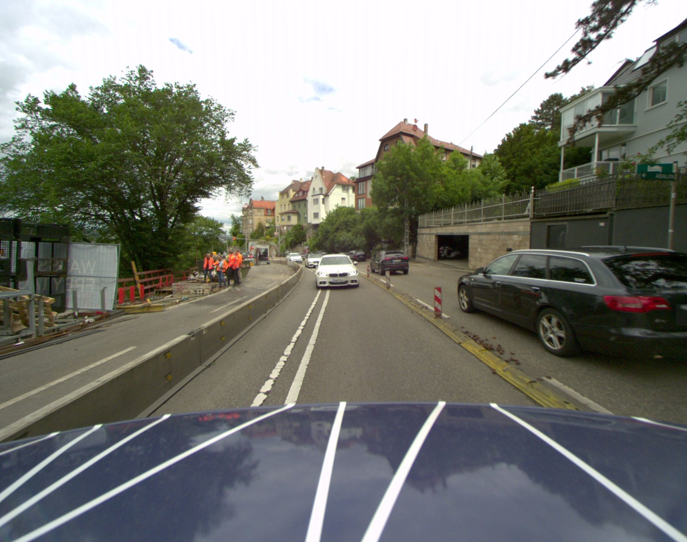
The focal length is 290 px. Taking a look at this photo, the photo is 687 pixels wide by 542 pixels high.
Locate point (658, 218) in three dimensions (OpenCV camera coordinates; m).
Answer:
(6.79, -1.14, 6.25)

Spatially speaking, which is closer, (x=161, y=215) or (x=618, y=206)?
(x=618, y=206)

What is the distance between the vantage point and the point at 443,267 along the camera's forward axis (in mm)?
20721

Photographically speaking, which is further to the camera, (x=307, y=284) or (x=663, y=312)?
(x=307, y=284)

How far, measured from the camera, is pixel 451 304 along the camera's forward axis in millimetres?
8605

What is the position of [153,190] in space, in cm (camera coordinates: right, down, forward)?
(-1181, -503, 1794)

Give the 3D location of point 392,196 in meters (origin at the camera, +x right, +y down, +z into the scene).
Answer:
(5.01, -7.60, 29.20)

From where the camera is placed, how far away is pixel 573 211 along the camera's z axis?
32.9 feet

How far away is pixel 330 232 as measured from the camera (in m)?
55.1

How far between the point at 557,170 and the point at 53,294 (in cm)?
3371

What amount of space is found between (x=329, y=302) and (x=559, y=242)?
8.67 meters

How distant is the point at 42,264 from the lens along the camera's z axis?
26.0 ft

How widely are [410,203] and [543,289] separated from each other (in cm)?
2785

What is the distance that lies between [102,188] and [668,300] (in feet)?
62.9

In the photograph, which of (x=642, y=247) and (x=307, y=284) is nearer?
(x=642, y=247)

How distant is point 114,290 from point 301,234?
66046mm

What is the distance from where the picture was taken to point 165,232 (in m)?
19.0

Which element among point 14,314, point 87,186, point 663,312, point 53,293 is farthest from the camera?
point 87,186

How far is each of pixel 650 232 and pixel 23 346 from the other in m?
13.5

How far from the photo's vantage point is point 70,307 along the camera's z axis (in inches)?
293

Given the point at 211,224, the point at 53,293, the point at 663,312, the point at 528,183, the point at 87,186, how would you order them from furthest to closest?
the point at 211,224 → the point at 528,183 → the point at 87,186 → the point at 53,293 → the point at 663,312

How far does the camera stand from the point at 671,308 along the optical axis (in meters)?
2.68

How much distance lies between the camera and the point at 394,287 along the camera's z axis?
497 inches
